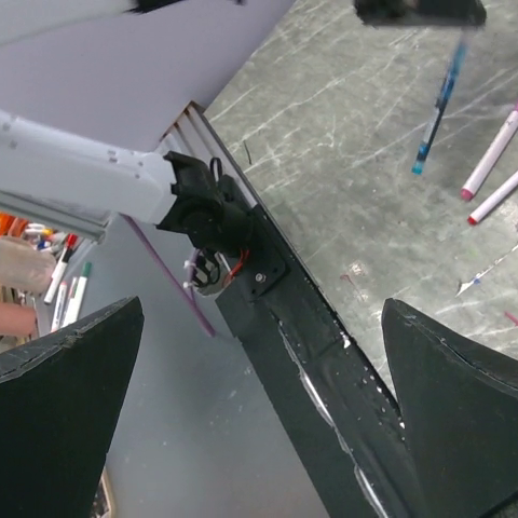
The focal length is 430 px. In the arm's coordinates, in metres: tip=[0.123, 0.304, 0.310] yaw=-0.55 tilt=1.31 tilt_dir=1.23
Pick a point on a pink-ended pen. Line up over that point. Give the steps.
Pink-ended pen: at (509, 126)
Spot straight below the gripper: (476, 373)
Error right in the image ~ 0.068 m
Error up in the image ~ 0.222 m
Image right, in the arm's axes = (cos(yaw), sin(yaw)) = (cos(-0.55), sin(-0.55)) = (0.853, -0.523)
Image up, in the arm's axes = (-sin(yaw), cos(yaw)) = (0.523, 0.853)
Move = error right * image right + error up * image up = 0.068 * (0.853, -0.523) + 0.222 * (0.523, 0.853) = (0.174, 0.154) m
Goal = tip + move = (0.123, 0.304) + (0.174, 0.154) = (0.297, 0.458) m
Distance to move = sqrt(0.174**2 + 0.154**2) = 0.232 m
Already lined up (within 0.02 m)? 0.232 >= 0.02, so no
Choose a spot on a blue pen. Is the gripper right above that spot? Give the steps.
Blue pen: at (419, 161)
Spot straight below the gripper: (476, 373)
Error right in the image ~ -0.020 m
Error up in the image ~ 0.219 m
Image right, in the arm's axes = (cos(yaw), sin(yaw)) = (cos(-0.55), sin(-0.55)) = (0.853, -0.523)
Image up, in the arm's axes = (-sin(yaw), cos(yaw)) = (0.523, 0.853)
Move = error right * image right + error up * image up = -0.020 * (0.853, -0.523) + 0.219 * (0.523, 0.853) = (0.097, 0.197) m
Goal = tip + move = (0.123, 0.304) + (0.097, 0.197) = (0.220, 0.501) m
Distance to move = sqrt(0.097**2 + 0.197**2) = 0.220 m
Lined up (within 0.02 m)? 0.220 >= 0.02, so no
